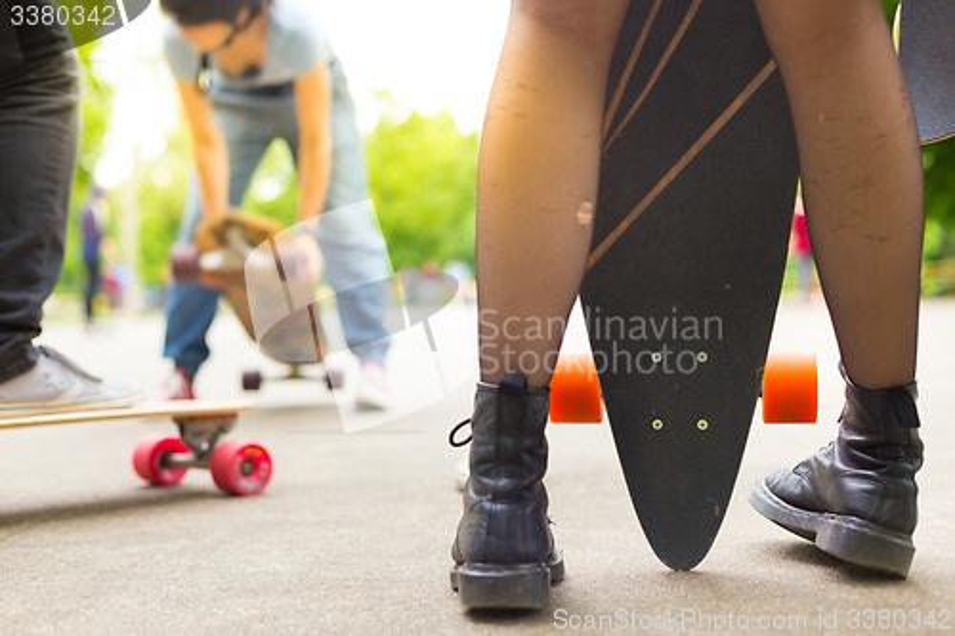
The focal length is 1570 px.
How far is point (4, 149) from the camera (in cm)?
198.6
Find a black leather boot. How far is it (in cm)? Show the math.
Location: (507, 503)
Opposite edges: (503, 608), (510, 375)
Size in pixels = sqrt((510 - 503)**2 + (608 - 375)**2) = 233 px
Real size ~ 22.4 cm
Depth = focal length * real size / size in pixels = 1570 * 22.4 / 233 = 150.9 cm
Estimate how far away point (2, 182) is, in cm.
198.0
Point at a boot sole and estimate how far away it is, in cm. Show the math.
Location: (839, 533)
Opposite edges: (749, 497), (910, 562)
Size in pixels = sqrt((910 - 749)**2 + (562 - 497)**2) = 174 px
Real size ~ 17.3 cm
Depth = focal length * real size / size in pixels = 1570 * 17.3 / 174 = 156.1 cm
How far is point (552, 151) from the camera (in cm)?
151.1
